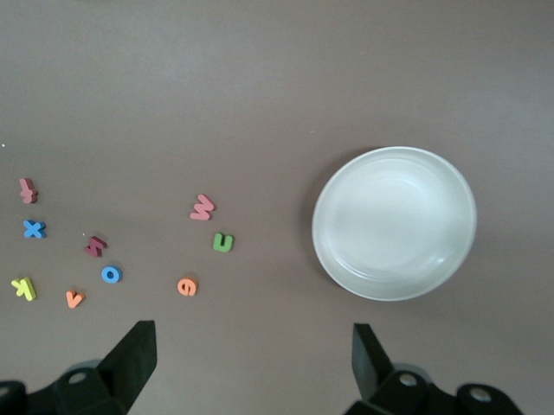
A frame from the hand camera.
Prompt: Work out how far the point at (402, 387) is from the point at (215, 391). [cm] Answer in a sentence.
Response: The actual distance between the point at (402, 387) and the point at (215, 391) is close to 48.9 cm.

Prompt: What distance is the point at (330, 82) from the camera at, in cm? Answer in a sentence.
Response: The distance from the camera to the point at (330, 82) is 40.2 cm.

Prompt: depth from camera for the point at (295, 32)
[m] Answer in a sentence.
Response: The depth of the point at (295, 32) is 0.391 m.

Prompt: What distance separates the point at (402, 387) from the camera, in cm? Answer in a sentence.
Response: Looking through the camera, the point at (402, 387) is about 10.1 cm away.

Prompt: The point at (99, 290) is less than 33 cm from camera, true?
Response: no

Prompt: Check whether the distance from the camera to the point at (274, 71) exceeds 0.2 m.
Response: yes

